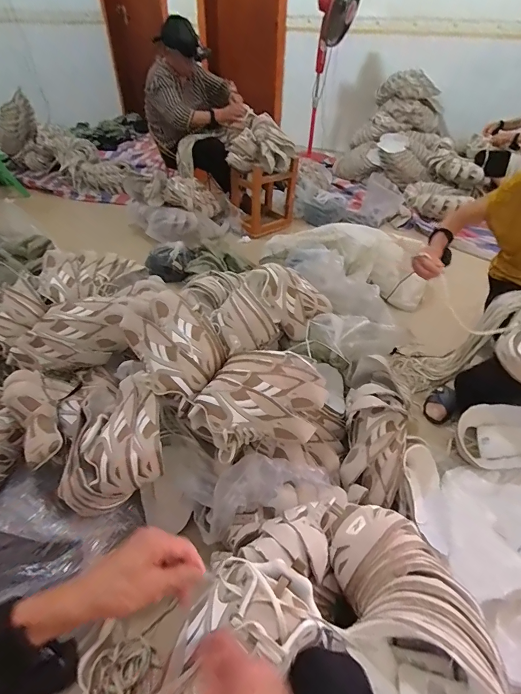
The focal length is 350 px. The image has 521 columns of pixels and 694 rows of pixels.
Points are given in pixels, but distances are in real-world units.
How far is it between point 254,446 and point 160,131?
2344 millimetres

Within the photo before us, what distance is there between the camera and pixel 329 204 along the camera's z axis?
7.824 feet

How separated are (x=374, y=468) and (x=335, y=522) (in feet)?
0.981

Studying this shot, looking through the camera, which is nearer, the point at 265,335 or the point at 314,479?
the point at 314,479

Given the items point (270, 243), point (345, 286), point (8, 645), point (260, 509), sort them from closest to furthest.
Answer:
point (8, 645)
point (260, 509)
point (345, 286)
point (270, 243)

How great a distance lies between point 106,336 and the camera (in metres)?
0.992

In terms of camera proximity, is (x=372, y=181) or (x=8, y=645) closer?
(x=8, y=645)

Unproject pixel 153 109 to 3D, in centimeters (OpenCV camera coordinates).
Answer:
(-69.3, -154.3, 229.2)

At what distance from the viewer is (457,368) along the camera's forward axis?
1190mm

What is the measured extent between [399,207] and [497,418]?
5.595ft

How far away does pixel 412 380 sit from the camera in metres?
1.264

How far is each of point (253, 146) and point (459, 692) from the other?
228.3 centimetres

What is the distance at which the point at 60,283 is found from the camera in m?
1.112

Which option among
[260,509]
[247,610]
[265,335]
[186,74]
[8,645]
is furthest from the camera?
[186,74]

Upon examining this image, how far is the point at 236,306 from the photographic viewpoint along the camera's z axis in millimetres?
961

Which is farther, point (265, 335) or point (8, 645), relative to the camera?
point (265, 335)

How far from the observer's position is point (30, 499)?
2.508 feet

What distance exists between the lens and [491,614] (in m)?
0.754

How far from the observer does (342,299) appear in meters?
1.333

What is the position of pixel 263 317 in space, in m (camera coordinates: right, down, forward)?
(0.009, -0.087, 1.039)

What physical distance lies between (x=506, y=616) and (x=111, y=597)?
84.6 cm

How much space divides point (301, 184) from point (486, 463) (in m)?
2.237

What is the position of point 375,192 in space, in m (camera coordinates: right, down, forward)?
(0.754, -1.013, 2.311)
